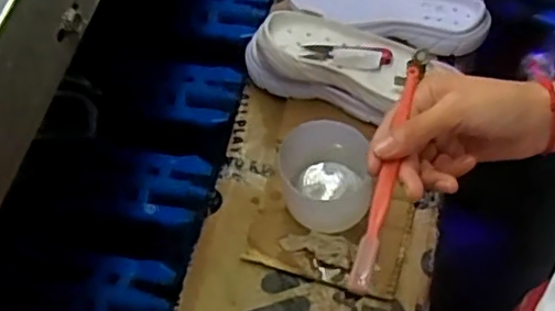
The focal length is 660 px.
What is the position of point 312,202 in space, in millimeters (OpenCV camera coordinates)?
(38, 50, 682)

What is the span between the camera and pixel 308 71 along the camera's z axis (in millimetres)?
721

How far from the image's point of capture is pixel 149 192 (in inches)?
31.14

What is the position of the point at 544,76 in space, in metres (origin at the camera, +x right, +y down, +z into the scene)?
(0.477, -0.141, 1.145)

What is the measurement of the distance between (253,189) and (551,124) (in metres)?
0.380

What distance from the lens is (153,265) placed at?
2.465 ft

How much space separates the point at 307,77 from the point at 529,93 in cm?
33.9

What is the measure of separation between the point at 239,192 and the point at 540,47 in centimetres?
66.9

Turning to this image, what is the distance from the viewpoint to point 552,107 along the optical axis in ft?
1.370

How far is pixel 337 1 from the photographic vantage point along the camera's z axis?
0.826m

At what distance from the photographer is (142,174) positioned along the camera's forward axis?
80.8 cm

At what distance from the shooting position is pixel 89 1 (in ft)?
1.540

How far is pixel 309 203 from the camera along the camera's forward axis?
68.4 centimetres

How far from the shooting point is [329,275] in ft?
2.196

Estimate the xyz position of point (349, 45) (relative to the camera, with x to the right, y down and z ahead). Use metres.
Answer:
(0.083, -0.123, 0.742)
